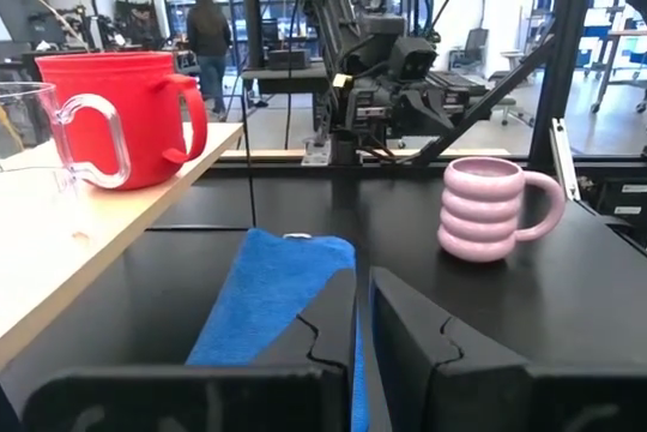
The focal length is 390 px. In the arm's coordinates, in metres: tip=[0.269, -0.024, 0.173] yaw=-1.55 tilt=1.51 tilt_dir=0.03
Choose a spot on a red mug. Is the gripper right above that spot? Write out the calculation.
Red mug: at (131, 78)
Where the gripper would land: below the image
Error right in the image ≈ -0.138 m
Error up in the image ≈ 0.173 m
Image right, in the arm's axes = (cos(yaw), sin(yaw)) = (cos(-1.55), sin(-1.55)) = (0.021, -1.000)
Image up, in the arm's axes = (-sin(yaw), cos(yaw)) = (1.000, 0.021)
Move = error right × image right + error up × image up = -0.138 × (0.021, -1.000) + 0.173 × (1.000, 0.021) = (0.170, 0.142) m
Target = tip + move = (0.269, -0.024) + (0.170, 0.142) = (0.439, 0.118) m
Distance to move = √(0.170² + 0.142²) = 0.222 m
Lined up (within 0.02 m)? 0.222 ≥ 0.02, so no
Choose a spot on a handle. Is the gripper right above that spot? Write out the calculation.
Handle: at (536, 179)
Where the gripper would land: below the image
Error right in the image ≈ 0.219 m
Error up in the image ≈ 0.321 m
Image right, in the arm's axes = (cos(yaw), sin(yaw)) = (cos(-1.55), sin(-1.55)) = (0.021, -1.000)
Image up, in the arm's axes = (-sin(yaw), cos(yaw)) = (1.000, 0.021)
Move = error right × image right + error up × image up = 0.219 × (0.021, -1.000) + 0.321 × (1.000, 0.021) = (0.326, -0.212) m
Target = tip + move = (0.269, -0.024) + (0.326, -0.212) = (0.595, -0.236) m
Distance to move = √(0.326² + (-0.212)²) = 0.389 m
Lined up (within 0.02 m)? 0.389 ≥ 0.02, so no
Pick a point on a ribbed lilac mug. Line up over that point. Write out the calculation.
Ribbed lilac mug: at (485, 180)
Where the gripper would land: below the image
Error right in the image ≈ 0.154 m
Error up in the image ≈ 0.300 m
Image right, in the arm's axes = (cos(yaw), sin(yaw)) = (cos(-1.55), sin(-1.55)) = (0.021, -1.000)
Image up, in the arm's axes = (-sin(yaw), cos(yaw)) = (1.000, 0.021)
Move = error right × image right + error up × image up = 0.154 × (0.021, -1.000) + 0.300 × (1.000, 0.021) = (0.303, -0.148) m
Target = tip + move = (0.269, -0.024) + (0.303, -0.148) = (0.572, -0.172) m
Distance to move = √(0.303² + (-0.148)²) = 0.337 m
Lined up to begin with (within 0.02 m)? 0.337 ≥ 0.02, so no
